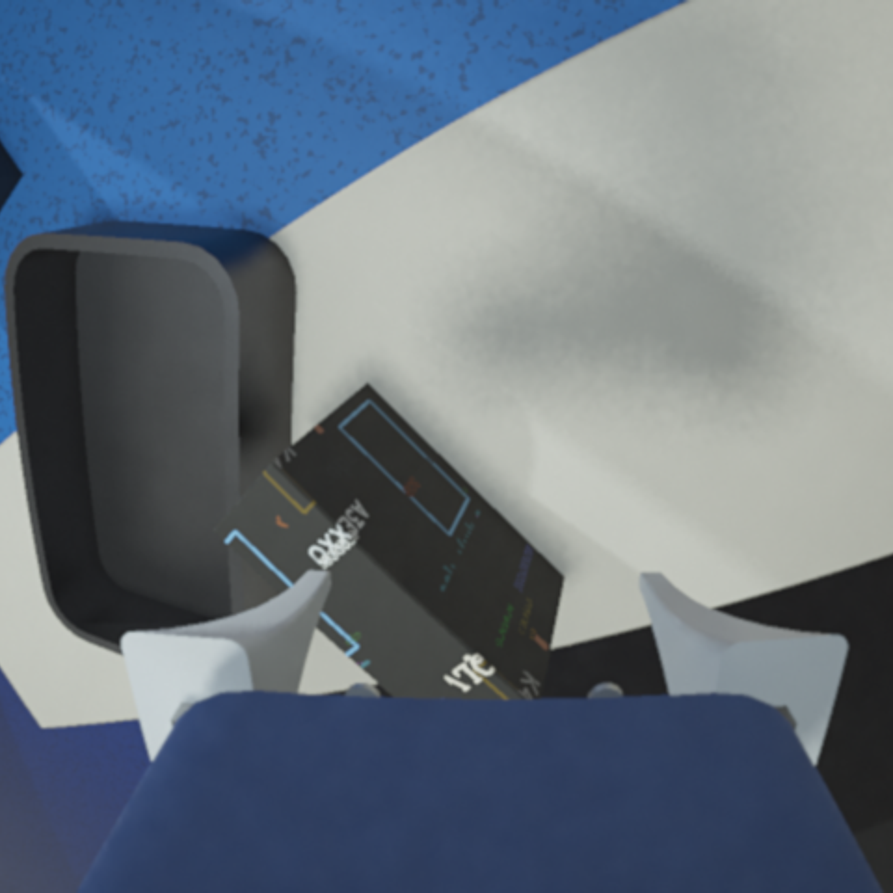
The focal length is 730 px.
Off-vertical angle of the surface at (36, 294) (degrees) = 0
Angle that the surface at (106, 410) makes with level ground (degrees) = 0
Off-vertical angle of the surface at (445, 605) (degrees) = 0
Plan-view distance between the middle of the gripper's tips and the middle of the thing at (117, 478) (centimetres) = 16.8
